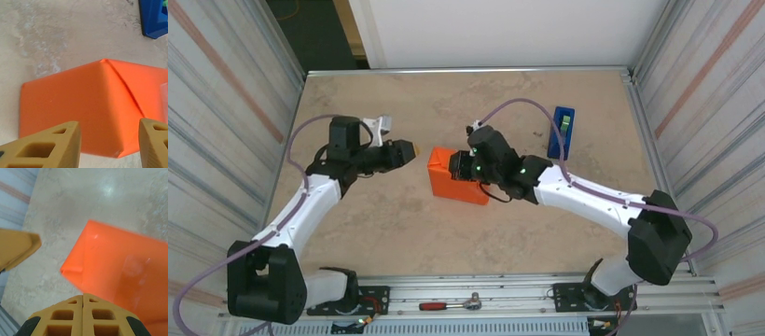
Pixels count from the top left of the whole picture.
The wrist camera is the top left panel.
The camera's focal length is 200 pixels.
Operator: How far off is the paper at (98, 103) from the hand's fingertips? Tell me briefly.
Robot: The distance from the fingertips to the paper at (98, 103) is 53 millimetres.
